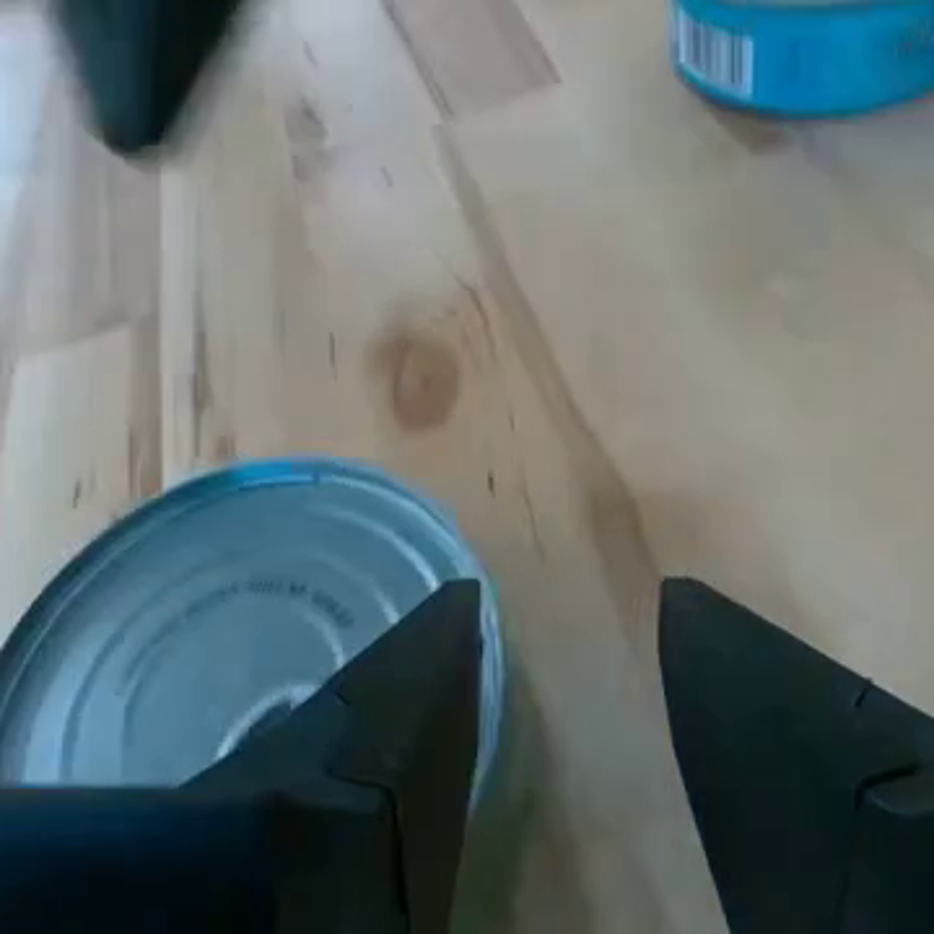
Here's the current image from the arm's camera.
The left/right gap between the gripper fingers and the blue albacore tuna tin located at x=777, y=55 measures 57 millimetres to the right.
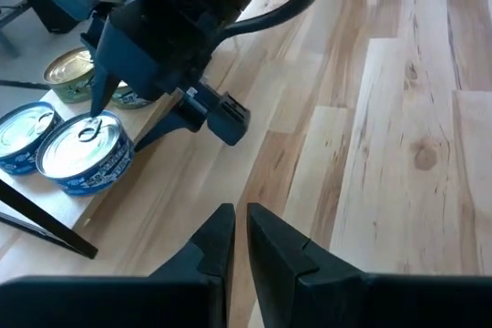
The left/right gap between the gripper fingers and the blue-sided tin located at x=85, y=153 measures 130 millimetres to the left.
